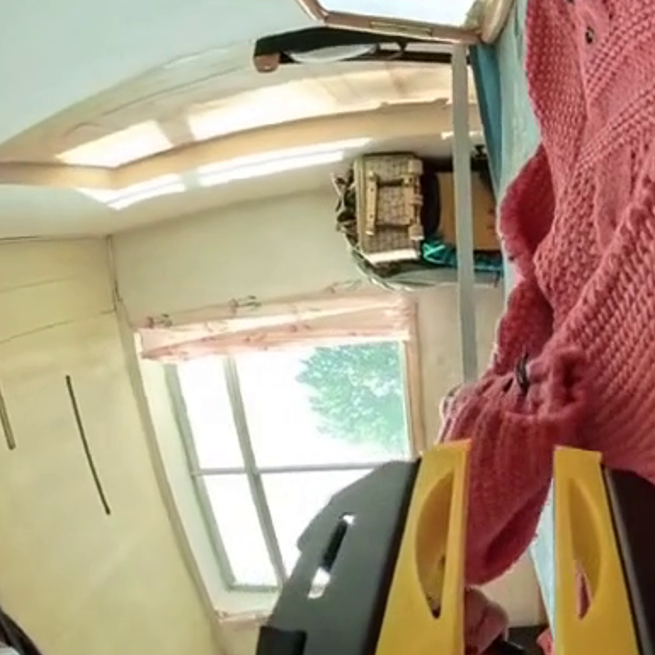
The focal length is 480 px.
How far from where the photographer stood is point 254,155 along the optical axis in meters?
2.056

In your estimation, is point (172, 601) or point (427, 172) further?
point (172, 601)

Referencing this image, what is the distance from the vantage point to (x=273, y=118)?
188.2 centimetres

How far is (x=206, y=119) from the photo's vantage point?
1782 mm

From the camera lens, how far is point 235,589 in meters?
4.123

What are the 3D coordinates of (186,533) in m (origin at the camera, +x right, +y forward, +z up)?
(-1.253, 3.747, -1.576)

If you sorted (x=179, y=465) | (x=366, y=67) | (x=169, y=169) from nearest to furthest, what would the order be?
(x=366, y=67), (x=169, y=169), (x=179, y=465)

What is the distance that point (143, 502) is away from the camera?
3.480 metres

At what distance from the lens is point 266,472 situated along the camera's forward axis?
12.357ft

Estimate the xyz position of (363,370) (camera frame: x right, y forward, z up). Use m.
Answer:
(0.236, 3.278, -0.283)

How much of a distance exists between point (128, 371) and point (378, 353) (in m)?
1.880

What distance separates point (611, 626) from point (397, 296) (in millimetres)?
2905

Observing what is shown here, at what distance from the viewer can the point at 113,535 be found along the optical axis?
3.099m

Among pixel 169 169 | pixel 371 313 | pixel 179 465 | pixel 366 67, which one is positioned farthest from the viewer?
pixel 179 465

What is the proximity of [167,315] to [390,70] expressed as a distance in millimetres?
2480

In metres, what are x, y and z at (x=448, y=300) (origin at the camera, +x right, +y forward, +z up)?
(0.715, 2.883, 0.178)

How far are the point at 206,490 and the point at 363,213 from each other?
9.338 ft

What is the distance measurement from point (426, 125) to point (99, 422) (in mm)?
2739

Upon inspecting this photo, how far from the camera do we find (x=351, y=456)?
3.503m

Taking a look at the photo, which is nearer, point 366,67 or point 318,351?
point 366,67

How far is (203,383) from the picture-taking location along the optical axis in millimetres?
3778

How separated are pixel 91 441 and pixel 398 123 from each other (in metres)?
2.677
